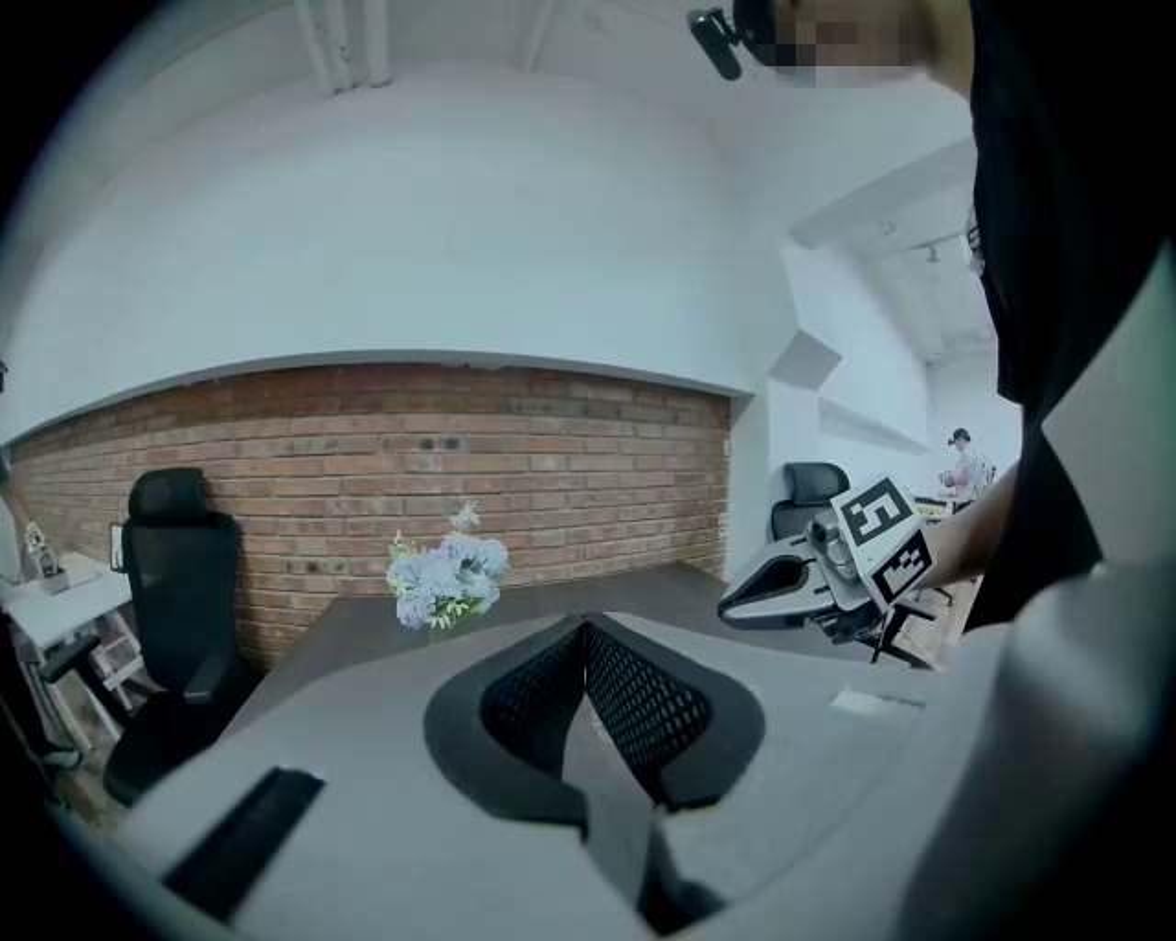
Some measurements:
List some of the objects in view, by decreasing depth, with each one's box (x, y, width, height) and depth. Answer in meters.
- black office chair: [770, 463, 81, 77]; 0.875 m
- blue flower bouquet: [388, 504, 121, 126]; 0.274 m

